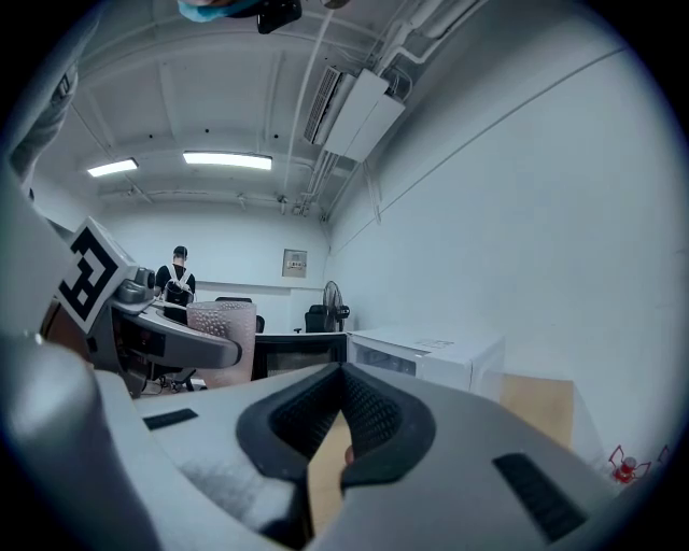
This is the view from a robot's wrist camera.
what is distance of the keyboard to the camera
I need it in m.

No keyboard visible.

